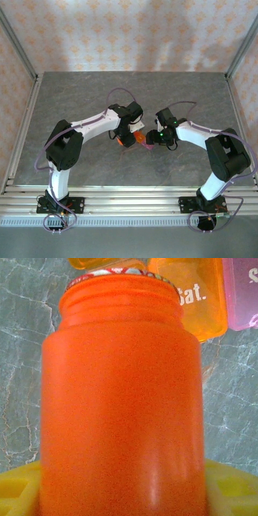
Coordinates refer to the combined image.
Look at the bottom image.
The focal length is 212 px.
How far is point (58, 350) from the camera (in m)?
0.060
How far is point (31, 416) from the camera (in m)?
0.135
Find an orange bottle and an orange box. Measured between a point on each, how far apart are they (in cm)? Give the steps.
Orange bottle: at (122, 409), depth ≈ 5.4 cm
Orange box: at (196, 303), depth ≈ 8.8 cm
Offset across the image ≈ 5.1 cm
Depth offset = 8.8 - 5.4 = 3.4 cm
Straight-line distance = sqrt(offset across the image^2 + depth offset^2) = sqrt(5.1^2 + 3.4^2) = 6.1 cm
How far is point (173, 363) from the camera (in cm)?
5.9
